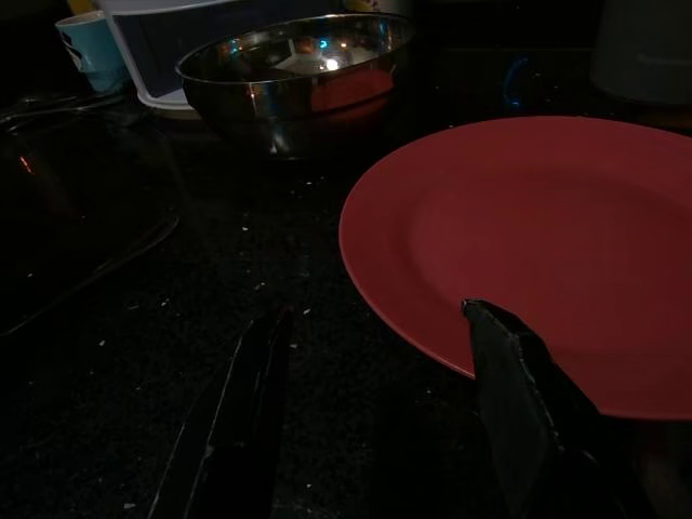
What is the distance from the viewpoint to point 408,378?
16.3 centimetres

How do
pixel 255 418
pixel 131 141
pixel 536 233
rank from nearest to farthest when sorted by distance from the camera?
pixel 255 418 → pixel 536 233 → pixel 131 141

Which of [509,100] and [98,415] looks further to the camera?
[509,100]

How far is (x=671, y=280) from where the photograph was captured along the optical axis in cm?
18.4

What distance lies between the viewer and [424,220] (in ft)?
0.787

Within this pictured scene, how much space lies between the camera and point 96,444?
16.2cm

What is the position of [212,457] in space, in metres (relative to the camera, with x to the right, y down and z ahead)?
(-0.019, 0.030, 0.063)

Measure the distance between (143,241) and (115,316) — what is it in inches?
2.55

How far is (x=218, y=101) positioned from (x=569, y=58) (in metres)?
0.358

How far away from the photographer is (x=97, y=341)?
20.4 centimetres

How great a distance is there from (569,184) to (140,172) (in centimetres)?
31.6

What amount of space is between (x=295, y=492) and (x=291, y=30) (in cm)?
34.9

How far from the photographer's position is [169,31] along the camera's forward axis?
428 mm

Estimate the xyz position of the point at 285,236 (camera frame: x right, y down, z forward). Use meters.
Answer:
(-0.033, -0.009, 0.250)

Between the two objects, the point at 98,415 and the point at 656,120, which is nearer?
the point at 98,415

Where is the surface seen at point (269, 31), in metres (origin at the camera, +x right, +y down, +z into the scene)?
(-0.062, -0.185, 0.369)

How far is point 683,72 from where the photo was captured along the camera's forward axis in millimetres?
315

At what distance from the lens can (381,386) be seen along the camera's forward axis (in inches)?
6.37

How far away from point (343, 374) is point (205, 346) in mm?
65

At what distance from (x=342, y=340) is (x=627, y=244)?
14.3 centimetres

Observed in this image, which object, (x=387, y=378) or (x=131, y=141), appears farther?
(x=131, y=141)

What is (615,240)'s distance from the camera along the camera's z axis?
0.686 feet

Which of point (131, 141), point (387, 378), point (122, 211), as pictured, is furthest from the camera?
point (131, 141)
